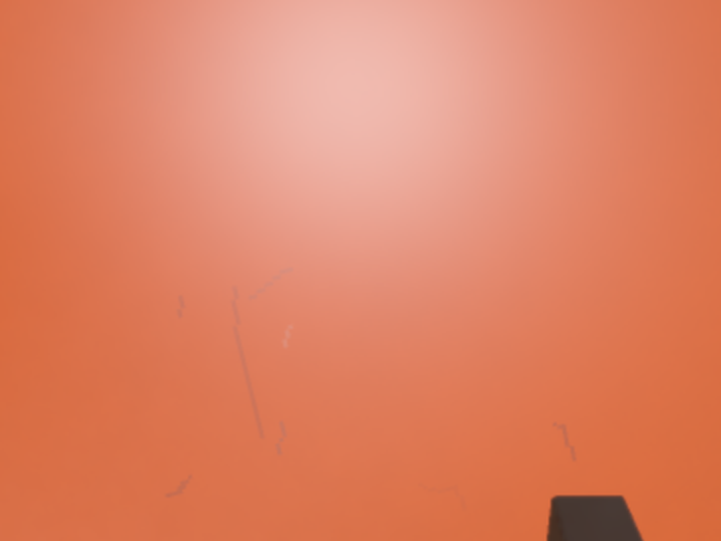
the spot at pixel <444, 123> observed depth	140 mm
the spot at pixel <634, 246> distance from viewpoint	148 mm
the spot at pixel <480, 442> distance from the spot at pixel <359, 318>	21 mm
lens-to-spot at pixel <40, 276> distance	137 mm
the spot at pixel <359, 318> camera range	145 mm
